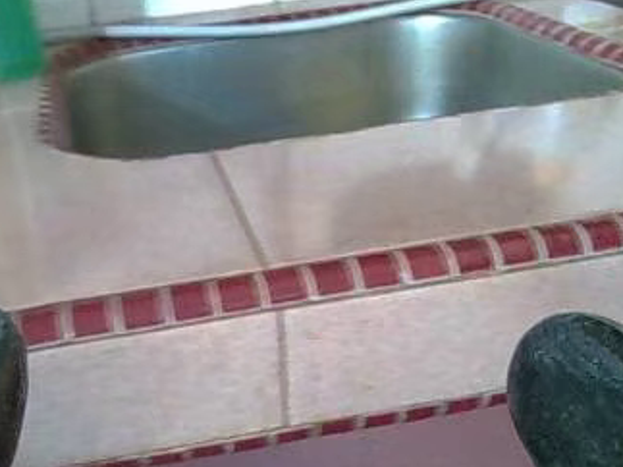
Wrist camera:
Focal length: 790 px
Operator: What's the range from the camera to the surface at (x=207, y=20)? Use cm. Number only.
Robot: 76
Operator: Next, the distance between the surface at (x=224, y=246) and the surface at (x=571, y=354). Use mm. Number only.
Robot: 252
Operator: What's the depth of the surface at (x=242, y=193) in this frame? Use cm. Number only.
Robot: 38
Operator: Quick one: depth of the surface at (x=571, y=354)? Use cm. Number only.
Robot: 9
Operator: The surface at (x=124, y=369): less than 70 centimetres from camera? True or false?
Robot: true
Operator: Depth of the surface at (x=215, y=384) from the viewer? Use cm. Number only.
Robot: 31
